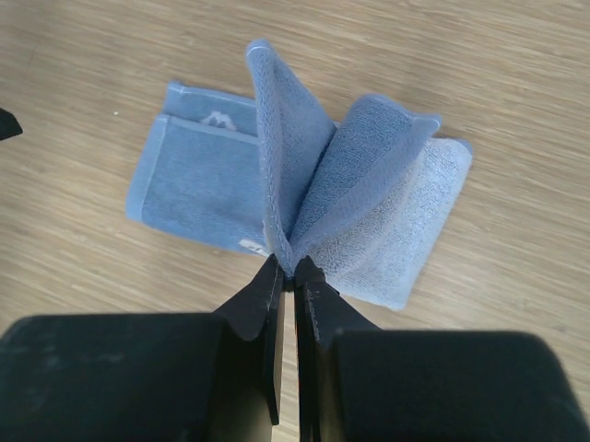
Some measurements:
So how far is the spot at pixel [547, 138] from the spot at pixel [366, 78] in cm? 15.0
what is distance of the spot at pixel [209, 174] to the camera
Answer in cm. 32.3
what depth is the spot at pixel [492, 273] at
Answer in cm. 29.7
